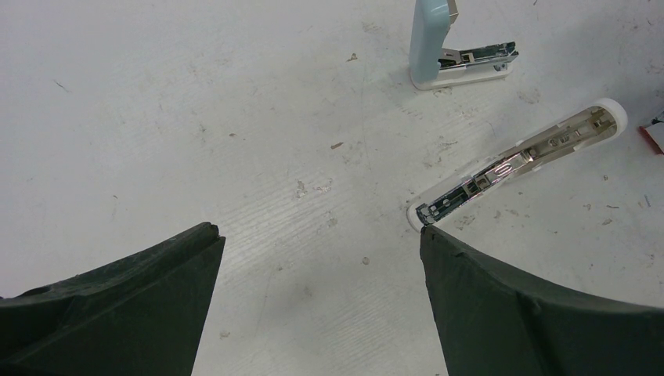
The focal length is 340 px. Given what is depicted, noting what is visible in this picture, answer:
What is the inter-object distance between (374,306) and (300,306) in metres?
0.07

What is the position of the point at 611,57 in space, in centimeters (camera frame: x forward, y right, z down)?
(36.3, 30.5, -14.6)

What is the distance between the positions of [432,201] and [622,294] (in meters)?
0.21

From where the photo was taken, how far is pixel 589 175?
0.34m

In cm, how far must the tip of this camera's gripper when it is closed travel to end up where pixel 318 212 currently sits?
16.1

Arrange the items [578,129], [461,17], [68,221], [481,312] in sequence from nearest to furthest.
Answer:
[481,312], [578,129], [68,221], [461,17]

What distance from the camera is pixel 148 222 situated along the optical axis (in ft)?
0.97

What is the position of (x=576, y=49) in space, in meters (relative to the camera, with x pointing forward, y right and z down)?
(0.361, 0.266, -0.153)

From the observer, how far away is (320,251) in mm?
305

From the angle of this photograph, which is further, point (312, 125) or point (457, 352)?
point (312, 125)

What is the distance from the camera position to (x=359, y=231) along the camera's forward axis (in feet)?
1.02

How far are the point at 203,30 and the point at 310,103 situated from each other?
0.13m

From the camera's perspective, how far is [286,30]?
0.34 metres

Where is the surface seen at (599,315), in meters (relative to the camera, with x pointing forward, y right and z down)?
(0.050, 0.040, 0.018)

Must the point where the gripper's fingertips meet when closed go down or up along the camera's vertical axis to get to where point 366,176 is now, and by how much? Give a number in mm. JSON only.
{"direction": "up", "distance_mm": 32}

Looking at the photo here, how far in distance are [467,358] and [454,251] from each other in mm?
31

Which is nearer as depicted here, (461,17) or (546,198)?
(546,198)

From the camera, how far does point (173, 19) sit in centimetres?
32.8

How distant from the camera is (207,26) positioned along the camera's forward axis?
330 mm

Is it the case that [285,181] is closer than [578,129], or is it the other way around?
[578,129]

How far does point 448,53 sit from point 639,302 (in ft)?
0.98

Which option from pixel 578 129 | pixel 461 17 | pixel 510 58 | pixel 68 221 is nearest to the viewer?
pixel 578 129

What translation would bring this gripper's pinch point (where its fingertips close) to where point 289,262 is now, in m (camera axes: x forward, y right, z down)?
(0.152, -0.031, 0.046)

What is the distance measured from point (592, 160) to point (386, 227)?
8.93 inches

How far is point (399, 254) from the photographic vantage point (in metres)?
0.31

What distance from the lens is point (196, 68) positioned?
322mm

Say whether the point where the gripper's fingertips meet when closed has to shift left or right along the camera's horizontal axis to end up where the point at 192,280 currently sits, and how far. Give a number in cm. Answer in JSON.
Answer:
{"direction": "left", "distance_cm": 4.3}
